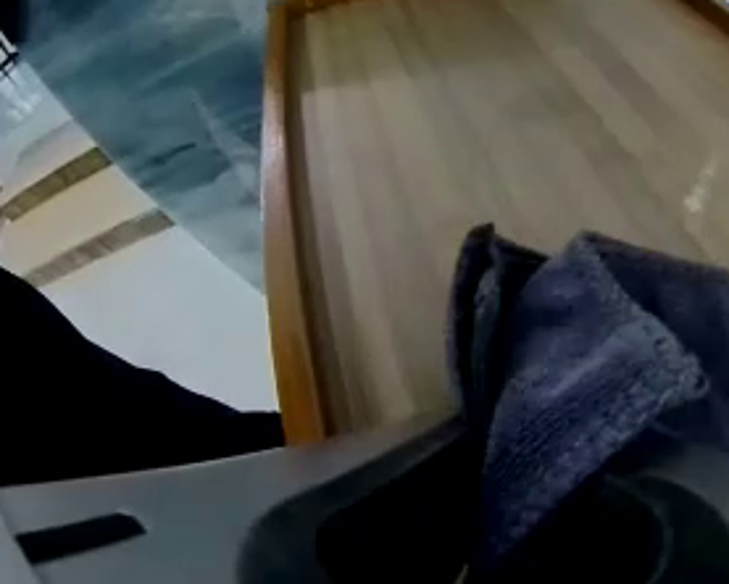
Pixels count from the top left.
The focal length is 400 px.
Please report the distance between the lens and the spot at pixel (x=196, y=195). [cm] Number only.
49.9
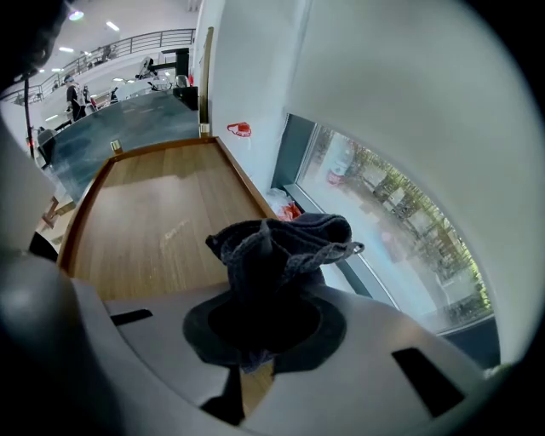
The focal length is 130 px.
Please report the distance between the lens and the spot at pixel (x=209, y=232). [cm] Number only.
14.3
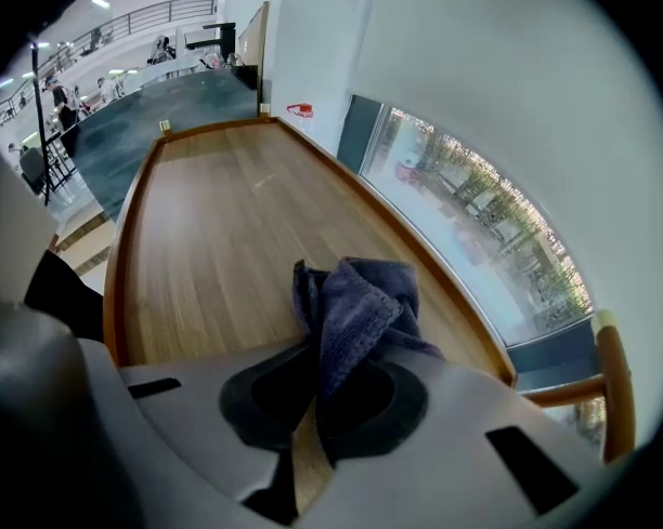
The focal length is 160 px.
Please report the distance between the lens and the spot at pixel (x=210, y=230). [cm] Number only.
13.6
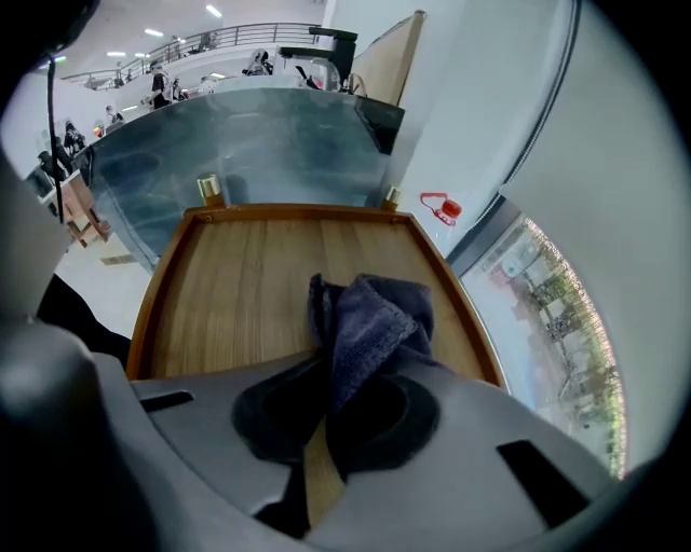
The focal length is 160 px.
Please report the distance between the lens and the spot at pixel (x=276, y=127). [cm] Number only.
14.0
